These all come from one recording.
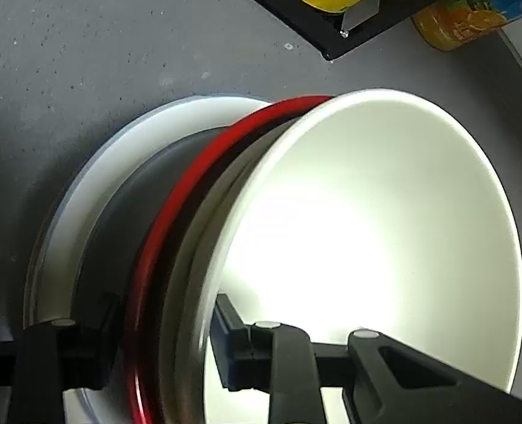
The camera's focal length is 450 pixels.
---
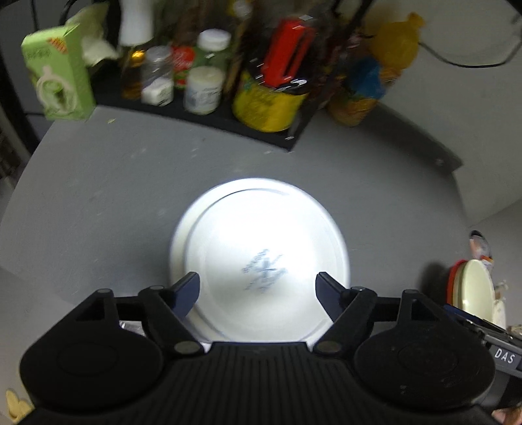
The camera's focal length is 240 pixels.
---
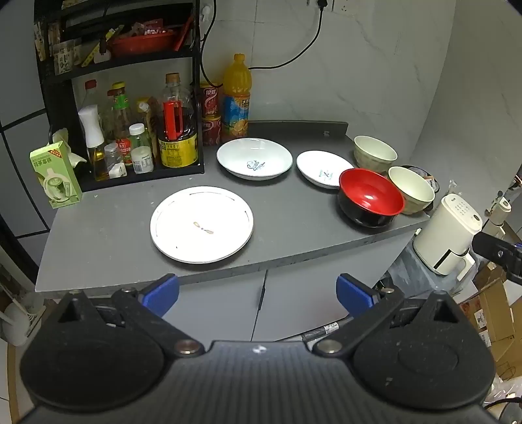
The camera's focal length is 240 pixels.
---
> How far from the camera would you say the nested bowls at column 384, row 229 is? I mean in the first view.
Estimated at 0.185 m.
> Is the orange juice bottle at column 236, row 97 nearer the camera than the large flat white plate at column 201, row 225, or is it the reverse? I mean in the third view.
the large flat white plate
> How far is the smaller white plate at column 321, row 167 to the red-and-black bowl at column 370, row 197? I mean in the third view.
roughly 0.173 m
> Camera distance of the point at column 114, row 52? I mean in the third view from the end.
0.221 m or so.
